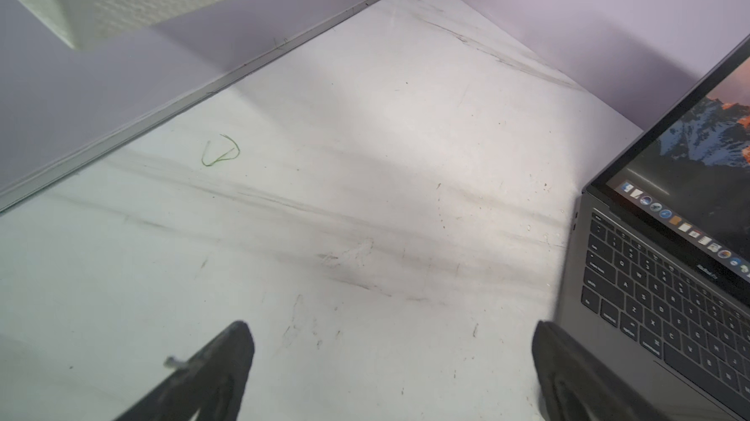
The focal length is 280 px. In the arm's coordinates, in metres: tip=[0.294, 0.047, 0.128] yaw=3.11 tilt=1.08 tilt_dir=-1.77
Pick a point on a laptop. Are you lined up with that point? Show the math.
Laptop: at (683, 299)
Where the gripper would land if lowered straight down: (346, 358)
Offset right in the picture ≈ 0.320 m
Offset up in the picture ≈ 0.049 m
Picture right, in the arm's axes = (cos(yaw), sin(yaw)) = (cos(3.11), sin(3.11)) = (-1.000, 0.032)
Picture up, in the arm's axes = (-sin(yaw), cos(yaw)) = (-0.032, -1.000)
Move = offset right · picture right + offset up · picture up = 0.320 · (-1.000, 0.032) + 0.049 · (-0.032, -1.000) = (-0.322, -0.039) m
Goal = tip + move = (0.294, 0.047) + (-0.322, -0.039) = (-0.028, 0.008) m
Distance to move = √((-0.322)² + (-0.039)²) = 0.324 m
Lined up (within 0.02 m)? 0.324 ≥ 0.02, so no
